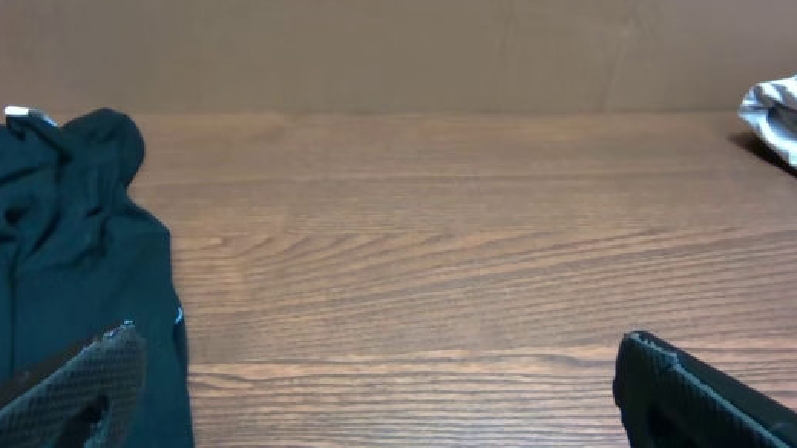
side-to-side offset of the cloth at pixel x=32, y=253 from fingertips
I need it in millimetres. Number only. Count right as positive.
-218
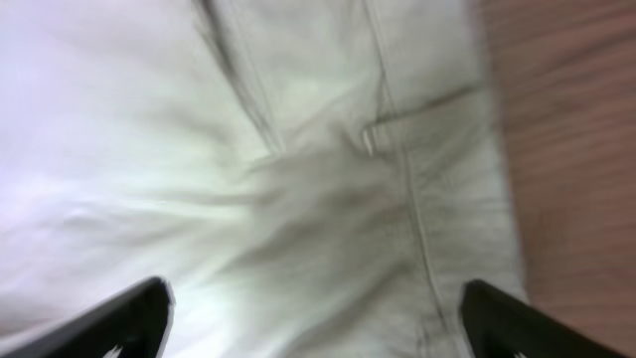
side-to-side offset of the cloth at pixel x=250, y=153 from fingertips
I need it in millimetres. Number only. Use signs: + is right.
-33
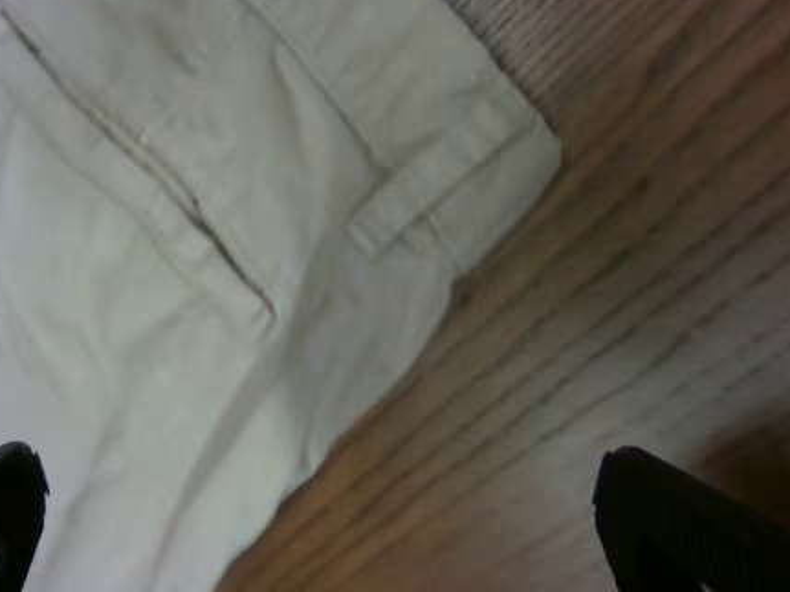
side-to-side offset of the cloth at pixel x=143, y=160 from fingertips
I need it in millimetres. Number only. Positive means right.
-62
